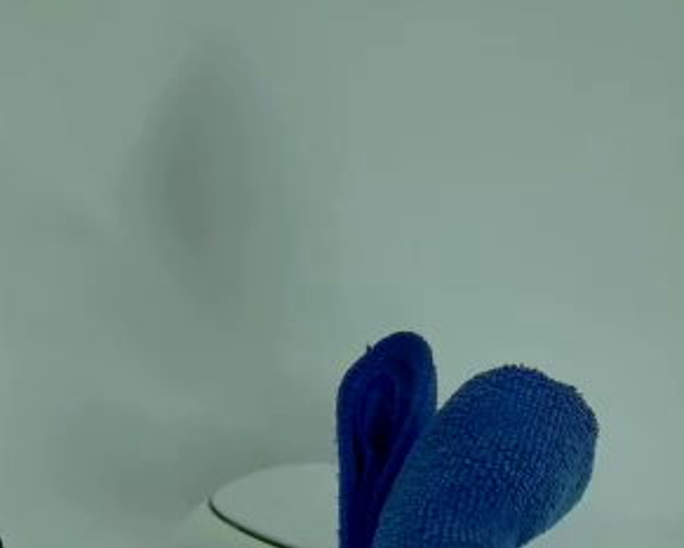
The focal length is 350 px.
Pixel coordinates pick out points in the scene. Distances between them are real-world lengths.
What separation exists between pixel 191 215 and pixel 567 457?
1.839ft

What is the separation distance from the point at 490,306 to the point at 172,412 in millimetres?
556

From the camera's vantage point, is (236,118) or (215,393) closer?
(236,118)

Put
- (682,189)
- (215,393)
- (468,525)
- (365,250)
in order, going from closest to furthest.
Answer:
(468,525) → (682,189) → (365,250) → (215,393)

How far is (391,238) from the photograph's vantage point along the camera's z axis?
0.390m

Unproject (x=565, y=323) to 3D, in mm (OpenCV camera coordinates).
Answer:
(224, 39, 316)

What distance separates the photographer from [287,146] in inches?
16.66

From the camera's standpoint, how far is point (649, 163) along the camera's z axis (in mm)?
254

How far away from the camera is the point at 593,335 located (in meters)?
0.304

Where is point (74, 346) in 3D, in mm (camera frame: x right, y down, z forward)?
(-531, 107, 631)

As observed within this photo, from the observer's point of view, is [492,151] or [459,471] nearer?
[459,471]

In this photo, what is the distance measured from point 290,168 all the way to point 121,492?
0.674m

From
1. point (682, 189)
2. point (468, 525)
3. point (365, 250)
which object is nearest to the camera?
point (468, 525)

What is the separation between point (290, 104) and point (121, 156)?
36.6cm

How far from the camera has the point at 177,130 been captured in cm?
50.7

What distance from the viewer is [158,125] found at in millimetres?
525

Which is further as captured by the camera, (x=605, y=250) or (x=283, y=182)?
(x=283, y=182)

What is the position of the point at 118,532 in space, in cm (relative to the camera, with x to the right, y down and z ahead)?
(-48.2, 47.3, 54.6)

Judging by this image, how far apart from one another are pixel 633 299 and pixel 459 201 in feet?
0.647

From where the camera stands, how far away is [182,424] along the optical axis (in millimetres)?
578

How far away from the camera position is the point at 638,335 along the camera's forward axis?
11.05 inches

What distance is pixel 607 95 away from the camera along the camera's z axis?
0.862 ft

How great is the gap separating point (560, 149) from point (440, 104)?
0.385ft
